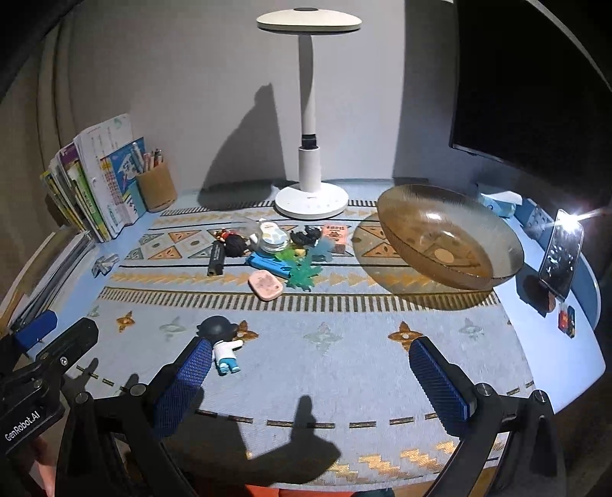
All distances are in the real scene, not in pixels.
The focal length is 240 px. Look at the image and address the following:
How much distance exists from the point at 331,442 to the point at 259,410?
7.8 centimetres

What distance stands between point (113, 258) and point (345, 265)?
0.48 meters

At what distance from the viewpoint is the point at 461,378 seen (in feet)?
0.23

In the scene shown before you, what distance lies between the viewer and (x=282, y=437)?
183 mm

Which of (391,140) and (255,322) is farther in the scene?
(391,140)

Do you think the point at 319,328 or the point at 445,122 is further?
the point at 445,122

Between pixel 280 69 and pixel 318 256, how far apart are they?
424 mm

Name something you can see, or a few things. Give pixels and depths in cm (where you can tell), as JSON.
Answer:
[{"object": "amber glass bowl", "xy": [447, 233]}, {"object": "white desk lamp", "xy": [310, 190], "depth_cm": 50.3}, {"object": "propped phone", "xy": [560, 260]}]

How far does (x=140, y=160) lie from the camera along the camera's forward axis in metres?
0.46

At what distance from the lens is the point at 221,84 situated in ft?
1.28

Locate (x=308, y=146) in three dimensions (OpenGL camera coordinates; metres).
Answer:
(-0.001, 0.258, -0.439)

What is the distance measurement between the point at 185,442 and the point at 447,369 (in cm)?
24.6

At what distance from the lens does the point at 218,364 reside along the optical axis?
0.22 meters

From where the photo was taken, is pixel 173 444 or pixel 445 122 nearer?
pixel 173 444

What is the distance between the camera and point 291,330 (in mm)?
274

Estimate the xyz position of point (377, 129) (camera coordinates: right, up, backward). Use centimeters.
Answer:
(15.9, 32.9, -46.0)

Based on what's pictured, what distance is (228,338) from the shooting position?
0.811ft

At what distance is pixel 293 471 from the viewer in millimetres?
158
